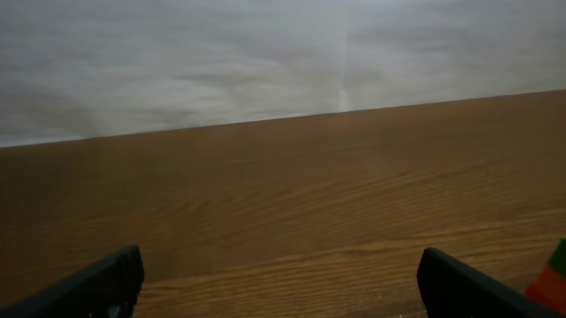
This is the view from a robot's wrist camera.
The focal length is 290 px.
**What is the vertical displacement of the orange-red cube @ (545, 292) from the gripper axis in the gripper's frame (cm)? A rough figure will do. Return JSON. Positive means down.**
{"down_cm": 12}

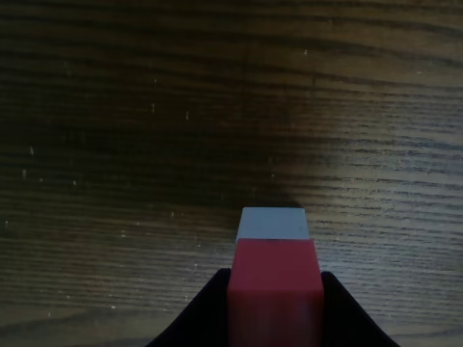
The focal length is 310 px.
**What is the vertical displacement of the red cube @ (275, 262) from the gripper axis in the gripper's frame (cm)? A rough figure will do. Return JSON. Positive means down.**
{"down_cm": -1}

